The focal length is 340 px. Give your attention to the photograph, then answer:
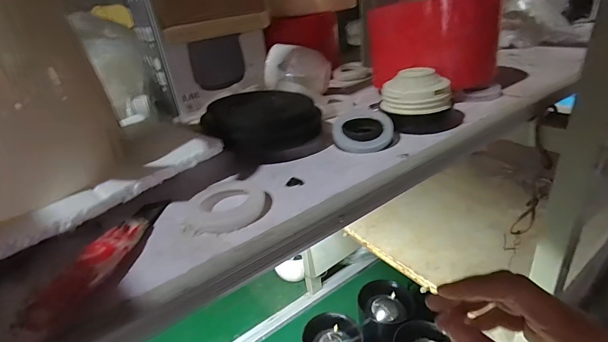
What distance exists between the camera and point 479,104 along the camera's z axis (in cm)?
39.8

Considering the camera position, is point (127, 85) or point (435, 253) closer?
point (127, 85)

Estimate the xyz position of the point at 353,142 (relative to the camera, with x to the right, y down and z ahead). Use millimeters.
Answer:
(47, -27, 326)

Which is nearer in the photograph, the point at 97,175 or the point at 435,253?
the point at 97,175

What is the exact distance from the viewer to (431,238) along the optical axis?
2.651 feet

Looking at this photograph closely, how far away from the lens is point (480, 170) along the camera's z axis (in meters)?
1.004

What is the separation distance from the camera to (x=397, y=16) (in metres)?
0.383

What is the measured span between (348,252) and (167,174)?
3.036 feet

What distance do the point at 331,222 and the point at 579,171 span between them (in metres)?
0.295

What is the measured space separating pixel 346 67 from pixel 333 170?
34.6 cm

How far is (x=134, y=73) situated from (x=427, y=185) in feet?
2.685

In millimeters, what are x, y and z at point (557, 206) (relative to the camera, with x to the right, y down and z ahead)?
(284, 39, 386)

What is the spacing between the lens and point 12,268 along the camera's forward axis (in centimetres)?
21.3

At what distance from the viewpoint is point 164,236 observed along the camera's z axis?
0.237 meters

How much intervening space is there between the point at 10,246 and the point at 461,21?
17.85 inches

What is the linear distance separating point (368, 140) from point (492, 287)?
0.159 m

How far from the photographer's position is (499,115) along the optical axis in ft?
1.210

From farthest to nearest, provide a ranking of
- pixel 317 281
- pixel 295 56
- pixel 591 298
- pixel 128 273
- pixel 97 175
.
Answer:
1. pixel 317 281
2. pixel 591 298
3. pixel 295 56
4. pixel 97 175
5. pixel 128 273

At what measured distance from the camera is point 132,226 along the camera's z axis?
0.239 meters

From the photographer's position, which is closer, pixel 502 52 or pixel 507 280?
pixel 507 280

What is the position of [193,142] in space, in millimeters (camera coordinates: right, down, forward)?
(-99, -26, 310)

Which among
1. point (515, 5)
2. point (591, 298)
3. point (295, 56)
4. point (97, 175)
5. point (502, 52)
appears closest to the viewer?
point (97, 175)

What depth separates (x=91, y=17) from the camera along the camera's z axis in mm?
525
